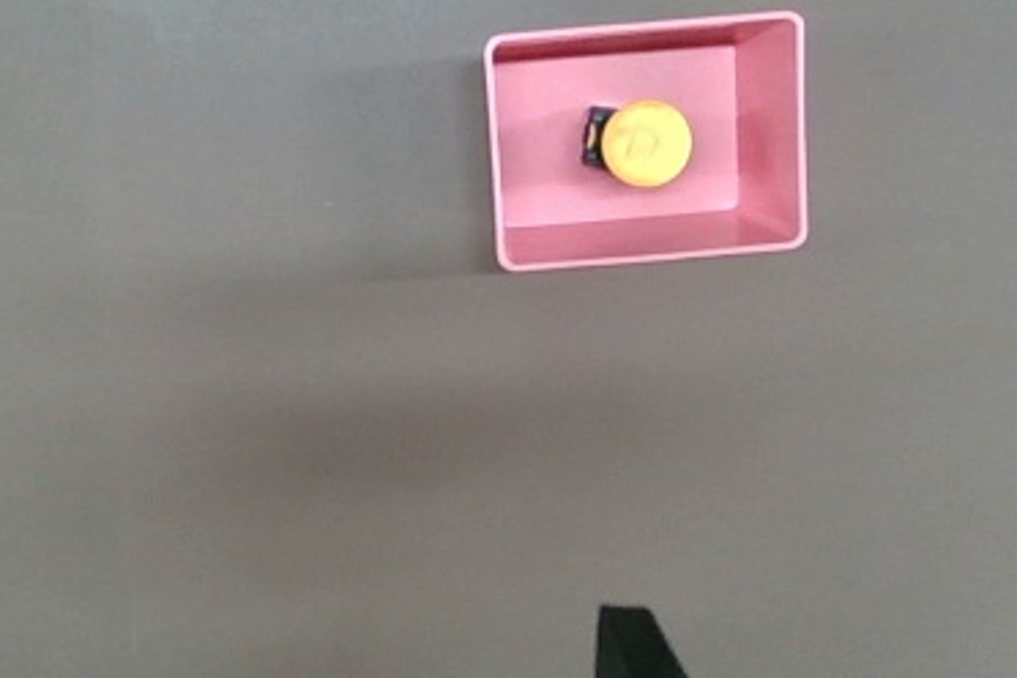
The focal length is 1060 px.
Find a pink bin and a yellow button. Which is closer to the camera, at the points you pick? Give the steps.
Pink bin: at (725, 66), depth ≈ 54.4 cm
Yellow button: at (646, 140), depth ≈ 46.9 cm
Depths: 46.9 < 54.4
Answer: yellow button
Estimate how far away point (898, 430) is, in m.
0.58
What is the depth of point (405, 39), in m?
0.55
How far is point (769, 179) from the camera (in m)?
0.52
